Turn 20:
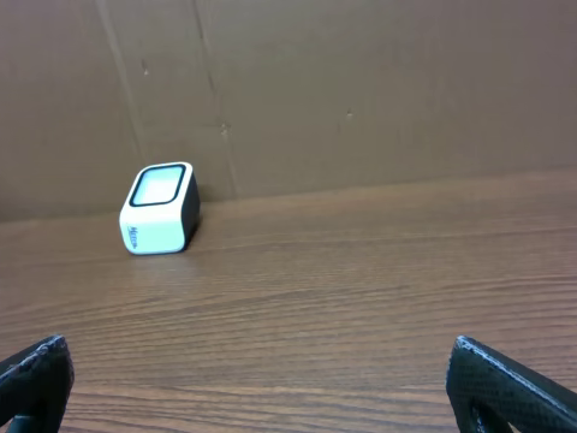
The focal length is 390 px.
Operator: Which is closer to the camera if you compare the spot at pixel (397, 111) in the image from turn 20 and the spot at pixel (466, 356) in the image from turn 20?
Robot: the spot at pixel (466, 356) in the image from turn 20
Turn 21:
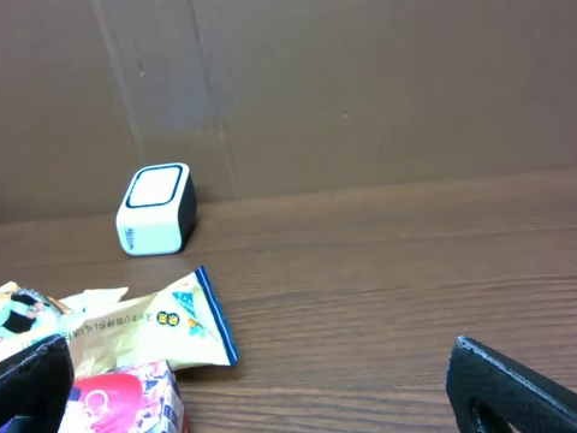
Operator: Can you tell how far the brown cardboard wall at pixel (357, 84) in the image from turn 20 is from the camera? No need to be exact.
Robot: 56 centimeters
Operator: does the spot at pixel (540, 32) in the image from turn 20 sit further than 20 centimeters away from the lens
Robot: yep
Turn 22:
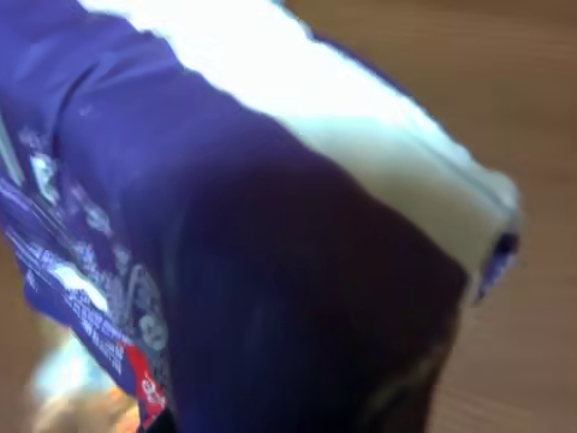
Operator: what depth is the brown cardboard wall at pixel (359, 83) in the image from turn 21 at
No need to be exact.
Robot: 56 centimeters
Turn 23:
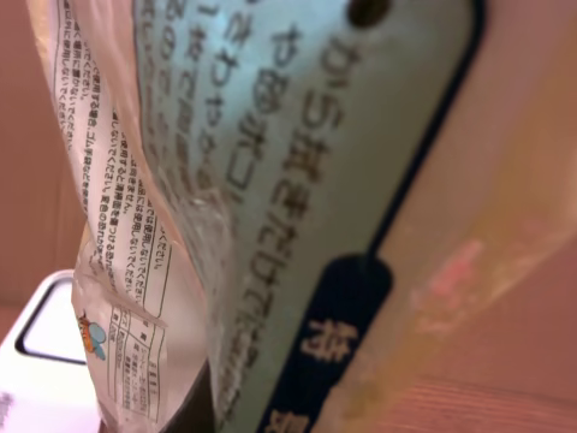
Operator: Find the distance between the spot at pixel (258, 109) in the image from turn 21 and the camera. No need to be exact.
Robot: 59 centimeters
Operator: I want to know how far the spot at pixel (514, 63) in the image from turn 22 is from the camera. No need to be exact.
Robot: 40 centimeters
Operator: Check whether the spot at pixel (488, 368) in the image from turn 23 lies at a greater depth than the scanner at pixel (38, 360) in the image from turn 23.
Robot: yep
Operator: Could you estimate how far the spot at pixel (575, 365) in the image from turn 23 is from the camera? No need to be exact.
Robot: 50 centimeters
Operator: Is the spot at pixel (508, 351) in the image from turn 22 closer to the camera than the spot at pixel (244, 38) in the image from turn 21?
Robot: yep
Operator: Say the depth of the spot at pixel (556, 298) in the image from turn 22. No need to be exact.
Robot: 34 centimeters
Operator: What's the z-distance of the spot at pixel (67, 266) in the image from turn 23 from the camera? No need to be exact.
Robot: 43 centimeters
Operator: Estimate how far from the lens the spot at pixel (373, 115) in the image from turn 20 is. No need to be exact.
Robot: 58 centimeters
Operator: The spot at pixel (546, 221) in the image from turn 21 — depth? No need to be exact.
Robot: 47 centimeters
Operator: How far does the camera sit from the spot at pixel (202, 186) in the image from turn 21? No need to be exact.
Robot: 66 centimeters
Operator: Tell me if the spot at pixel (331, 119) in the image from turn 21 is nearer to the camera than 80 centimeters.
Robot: yep
